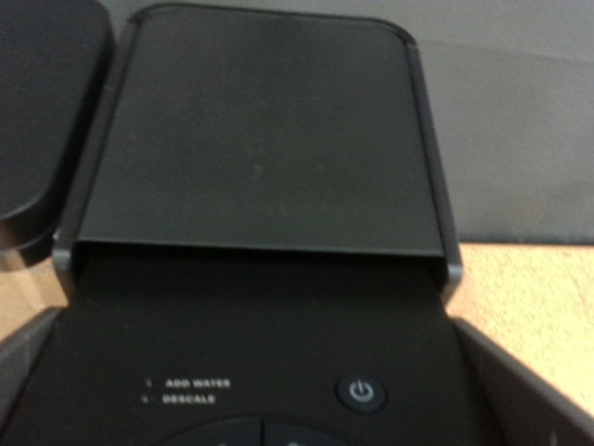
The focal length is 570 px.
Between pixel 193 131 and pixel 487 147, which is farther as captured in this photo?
pixel 487 147

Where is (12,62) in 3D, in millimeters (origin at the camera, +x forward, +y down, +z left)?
(207, -58, 106)

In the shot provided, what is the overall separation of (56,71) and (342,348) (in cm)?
14.5

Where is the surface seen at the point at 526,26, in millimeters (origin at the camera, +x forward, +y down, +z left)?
(426, -145, -163)

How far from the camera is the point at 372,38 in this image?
23.9cm

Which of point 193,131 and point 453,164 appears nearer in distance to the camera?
point 193,131

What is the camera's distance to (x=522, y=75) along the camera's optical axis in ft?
1.490

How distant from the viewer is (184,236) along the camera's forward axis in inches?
6.54

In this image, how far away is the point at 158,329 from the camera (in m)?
0.147

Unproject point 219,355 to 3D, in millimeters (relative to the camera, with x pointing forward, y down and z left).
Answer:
(144, 34, 22)

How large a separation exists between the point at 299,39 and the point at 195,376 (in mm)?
149

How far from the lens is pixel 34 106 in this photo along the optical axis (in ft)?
0.638

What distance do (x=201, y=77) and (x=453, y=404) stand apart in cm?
14.4

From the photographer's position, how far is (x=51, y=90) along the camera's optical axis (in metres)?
0.200

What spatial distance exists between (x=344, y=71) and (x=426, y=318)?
0.363ft

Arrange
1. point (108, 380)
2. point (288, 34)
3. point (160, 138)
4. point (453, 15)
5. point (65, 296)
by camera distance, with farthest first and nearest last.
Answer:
point (453, 15), point (288, 34), point (160, 138), point (65, 296), point (108, 380)

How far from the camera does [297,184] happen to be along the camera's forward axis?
182 millimetres

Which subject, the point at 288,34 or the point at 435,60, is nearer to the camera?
the point at 288,34

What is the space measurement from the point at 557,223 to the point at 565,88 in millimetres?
164

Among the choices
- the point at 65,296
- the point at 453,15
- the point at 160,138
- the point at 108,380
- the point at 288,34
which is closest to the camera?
the point at 108,380

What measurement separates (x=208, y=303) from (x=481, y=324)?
1.338 feet

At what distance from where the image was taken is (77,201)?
17.1 centimetres

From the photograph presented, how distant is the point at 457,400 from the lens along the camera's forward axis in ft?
0.467
